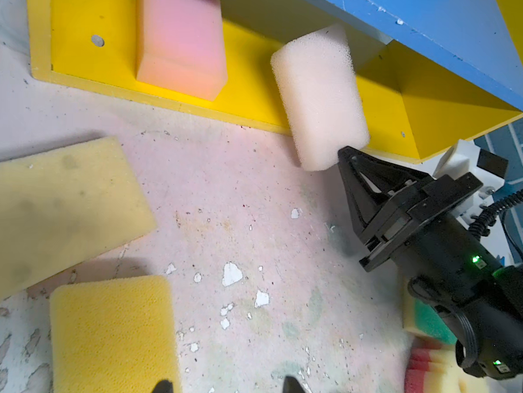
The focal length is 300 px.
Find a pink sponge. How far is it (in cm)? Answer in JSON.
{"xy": [181, 37], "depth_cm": 23.8}
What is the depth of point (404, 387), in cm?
32.4
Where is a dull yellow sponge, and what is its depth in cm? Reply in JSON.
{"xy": [16, 219], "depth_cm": 17.1}
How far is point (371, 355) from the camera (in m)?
0.312
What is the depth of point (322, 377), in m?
0.274
